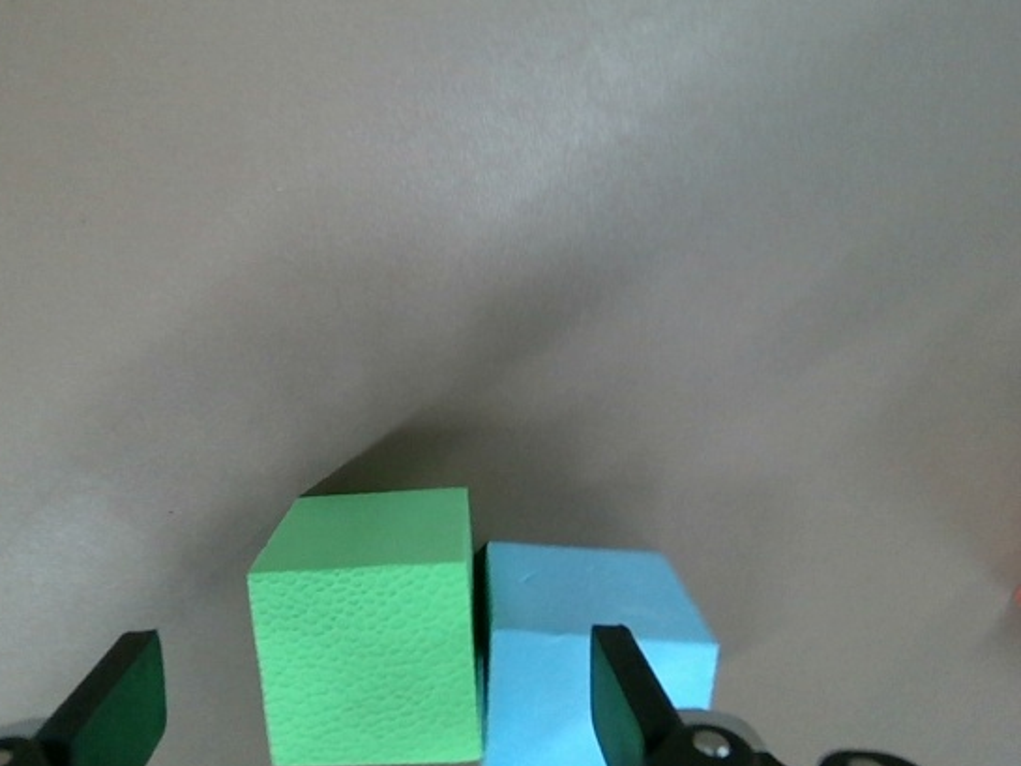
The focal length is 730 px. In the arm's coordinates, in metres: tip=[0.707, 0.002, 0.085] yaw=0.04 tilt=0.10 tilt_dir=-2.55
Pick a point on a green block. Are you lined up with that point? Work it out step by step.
Green block: pixel (360, 579)
Spot straight below the gripper: (394, 581)
Gap right in the image ≈ -0.009 m
Gap up in the image ≈ 0.000 m
Image right, in the arm's axes = (cos(yaw), sin(yaw)) = (cos(0.04), sin(0.04)) = (0.999, 0.040)
Image up, in the arm's axes = (-sin(yaw), cos(yaw)) = (-0.040, 0.999)
Move = gap right · image right + gap up · image up = -0.009 · (0.999, 0.040) + 0.000 · (-0.040, 0.999) = (-0.009, 0.000) m
New position = tip + move = (0.707, 0.002) + (-0.009, 0.000) = (0.698, 0.002) m
Distance to move = √((-0.009)² + 0.000²) = 0.009 m
Lined up (within 0.02 m)? 0.009 < 0.02, so yes
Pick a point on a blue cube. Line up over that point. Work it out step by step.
Blue cube: pixel (547, 590)
Spot straight below the gripper: (394, 581)
Gap right in the image ≈ 0.043 m
Gap up in the image ≈ -0.015 m
Image right, in the arm's axes = (cos(yaw), sin(yaw)) = (cos(0.04), sin(0.04)) = (0.999, 0.040)
Image up, in the arm's axes = (-sin(yaw), cos(yaw)) = (-0.040, 0.999)
Move = gap right · image right + gap up · image up = 0.043 · (0.999, 0.040) + (-0.015) · (-0.040, 0.999) = (0.044, -0.013) m
New position = tip + move = (0.707, 0.002) + (0.044, -0.013) = (0.751, -0.011) m
Distance to move = √(0.044² + (-0.013)²) = 0.046 m
Lined up before moving (within 0.02 m)? 0.046 ≥ 0.02, so no
